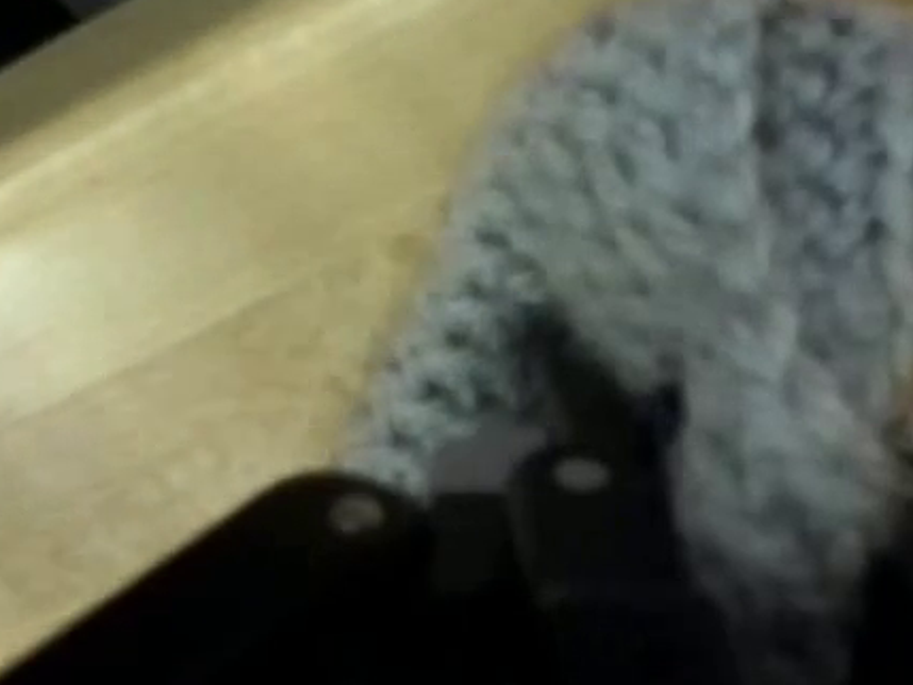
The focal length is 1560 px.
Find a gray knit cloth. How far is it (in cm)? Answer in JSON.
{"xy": [750, 201], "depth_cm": 13.0}
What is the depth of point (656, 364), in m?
0.138
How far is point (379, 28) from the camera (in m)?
0.154
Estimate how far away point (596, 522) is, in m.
0.119
